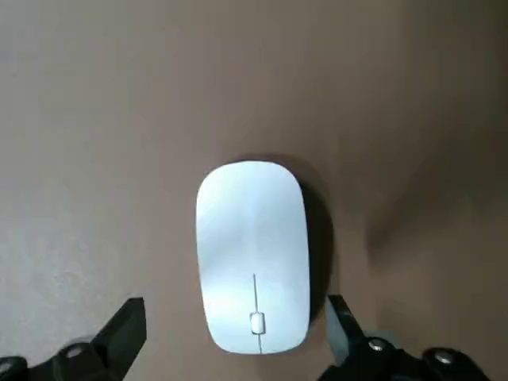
To grasp the mouse, the gripper must open about 6 centimeters.
From one end to the other, the mouse is roughly 11 centimeters.
Measured from the camera, the mouse is 16 centimeters away.
